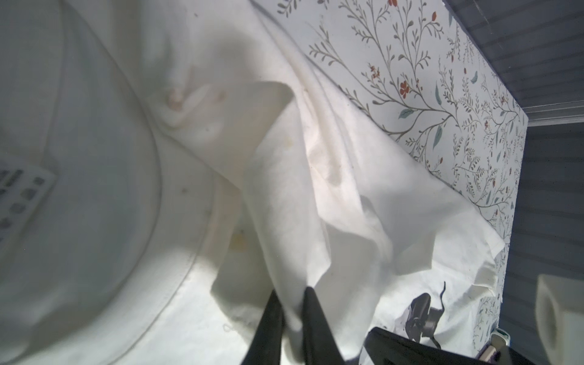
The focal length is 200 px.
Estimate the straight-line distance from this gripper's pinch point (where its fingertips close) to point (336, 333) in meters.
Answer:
0.055

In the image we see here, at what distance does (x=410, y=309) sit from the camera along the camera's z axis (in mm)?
250

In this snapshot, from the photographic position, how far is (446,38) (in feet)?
0.795

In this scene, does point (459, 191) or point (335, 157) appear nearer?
point (335, 157)

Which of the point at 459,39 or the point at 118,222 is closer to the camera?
the point at 118,222

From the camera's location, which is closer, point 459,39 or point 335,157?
point 335,157

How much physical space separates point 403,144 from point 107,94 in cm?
22.9

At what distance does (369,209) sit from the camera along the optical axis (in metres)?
0.177

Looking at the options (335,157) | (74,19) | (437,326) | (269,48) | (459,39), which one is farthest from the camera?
(437,326)

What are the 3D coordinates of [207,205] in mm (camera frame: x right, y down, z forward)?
(-45, 12, 110)

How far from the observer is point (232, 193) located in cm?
11.7

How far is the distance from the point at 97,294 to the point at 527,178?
2.803 ft

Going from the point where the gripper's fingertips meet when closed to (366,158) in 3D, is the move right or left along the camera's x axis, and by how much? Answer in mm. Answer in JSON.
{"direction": "right", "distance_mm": 64}

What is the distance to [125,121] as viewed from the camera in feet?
0.288

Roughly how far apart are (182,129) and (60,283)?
0.075m

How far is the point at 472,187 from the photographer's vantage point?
33.9cm

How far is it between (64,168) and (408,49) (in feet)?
0.860

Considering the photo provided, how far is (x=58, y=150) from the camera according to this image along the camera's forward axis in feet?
0.256

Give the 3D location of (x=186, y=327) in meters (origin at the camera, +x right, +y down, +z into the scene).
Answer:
(-0.056, 0.072, 0.109)

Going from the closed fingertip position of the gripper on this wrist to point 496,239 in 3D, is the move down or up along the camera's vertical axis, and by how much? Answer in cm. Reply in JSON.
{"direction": "down", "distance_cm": 5.2}

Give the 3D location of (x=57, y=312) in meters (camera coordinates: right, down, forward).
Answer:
(-0.094, 0.049, 0.082)

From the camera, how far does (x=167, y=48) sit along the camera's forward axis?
0.091 meters

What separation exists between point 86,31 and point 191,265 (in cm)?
10.3

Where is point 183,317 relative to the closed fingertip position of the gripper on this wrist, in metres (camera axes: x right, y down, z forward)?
(-0.057, 0.015, 0.013)

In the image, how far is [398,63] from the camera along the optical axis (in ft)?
0.637

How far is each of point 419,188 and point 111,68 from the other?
0.858ft

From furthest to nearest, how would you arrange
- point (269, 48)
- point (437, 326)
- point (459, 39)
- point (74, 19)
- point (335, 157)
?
point (437, 326) > point (459, 39) > point (335, 157) > point (269, 48) > point (74, 19)
